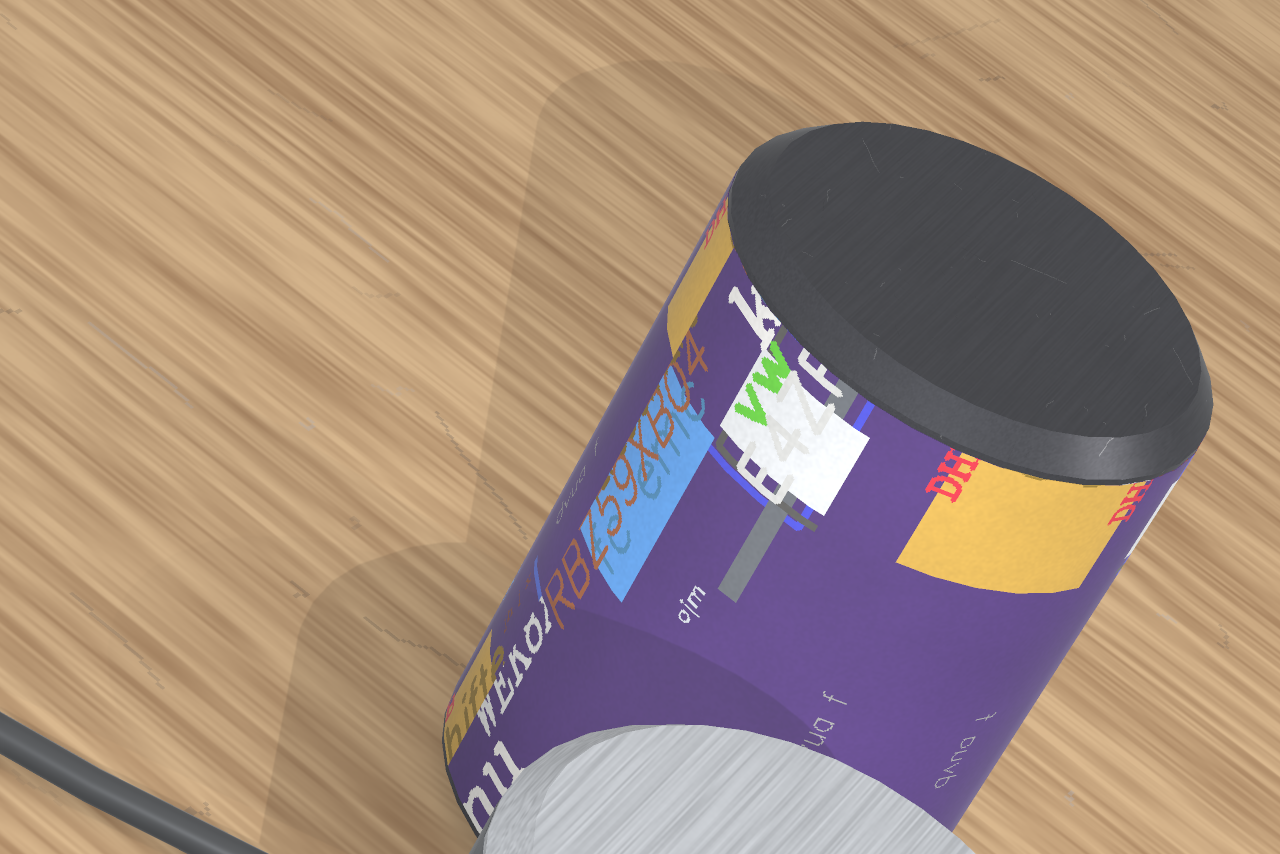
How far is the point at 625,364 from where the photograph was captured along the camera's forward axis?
796 mm

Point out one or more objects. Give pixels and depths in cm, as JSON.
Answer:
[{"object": "can", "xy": [850, 475], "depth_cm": 62.2}]

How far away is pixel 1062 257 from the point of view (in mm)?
656

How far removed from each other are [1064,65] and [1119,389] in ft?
1.052

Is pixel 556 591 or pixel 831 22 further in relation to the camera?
pixel 831 22

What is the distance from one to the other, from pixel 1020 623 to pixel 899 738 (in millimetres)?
24

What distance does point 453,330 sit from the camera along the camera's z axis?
30.78 inches

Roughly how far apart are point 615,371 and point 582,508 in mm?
135

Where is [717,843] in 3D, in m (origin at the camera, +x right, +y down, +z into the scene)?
(0.009, 0.046, 0.522)

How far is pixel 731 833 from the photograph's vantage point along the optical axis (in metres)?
0.525

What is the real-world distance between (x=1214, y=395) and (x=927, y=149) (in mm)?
221

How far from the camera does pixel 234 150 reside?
79.5 centimetres

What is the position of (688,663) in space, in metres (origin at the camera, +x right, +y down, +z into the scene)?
(0.007, 0.032, 0.644)

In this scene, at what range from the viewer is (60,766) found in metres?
0.650

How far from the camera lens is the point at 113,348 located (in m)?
0.738

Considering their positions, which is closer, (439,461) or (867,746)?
(867,746)

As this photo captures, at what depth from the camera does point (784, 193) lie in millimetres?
637

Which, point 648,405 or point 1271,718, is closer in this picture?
point 648,405
